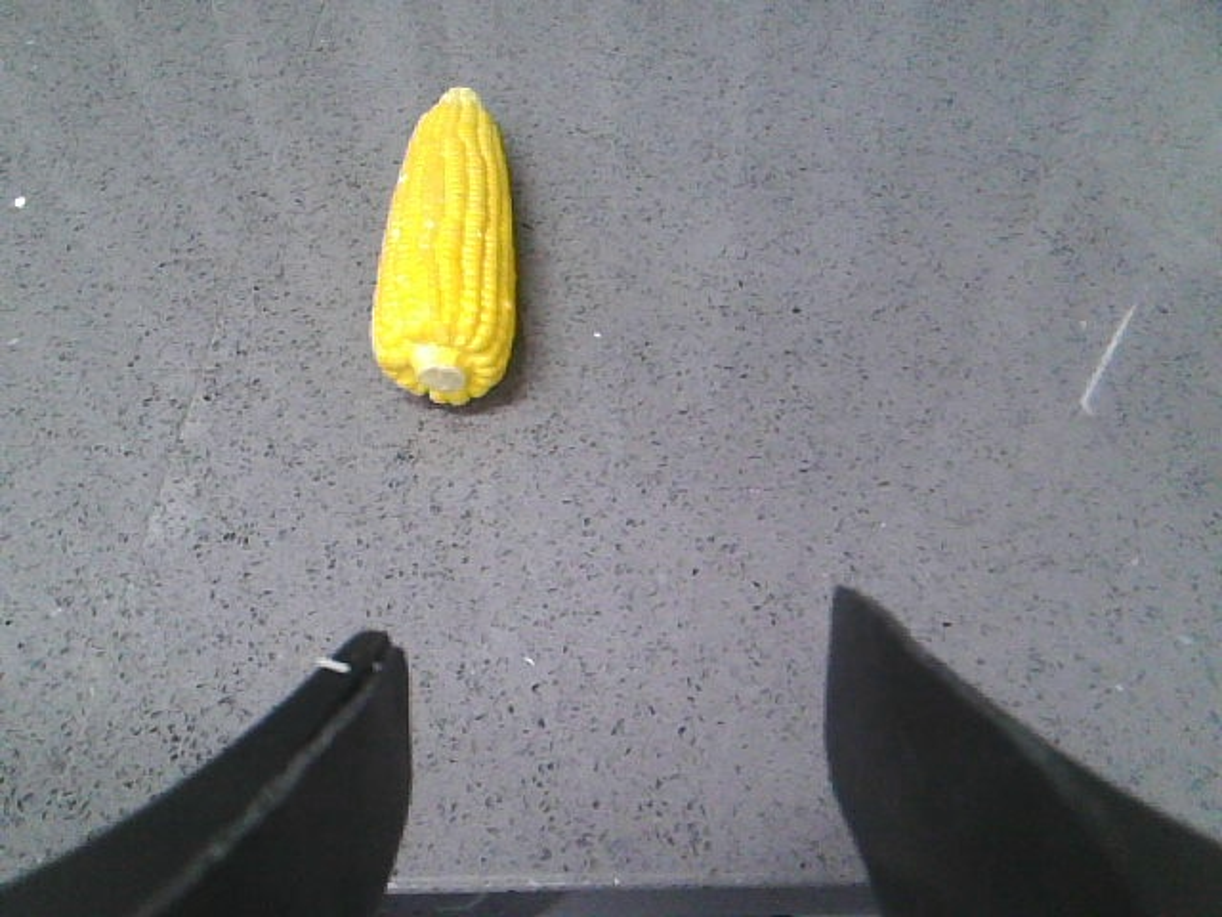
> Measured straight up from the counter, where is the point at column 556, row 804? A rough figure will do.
around 0 centimetres
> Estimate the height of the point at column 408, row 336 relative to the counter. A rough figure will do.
around 4 centimetres
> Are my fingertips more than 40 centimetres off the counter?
no
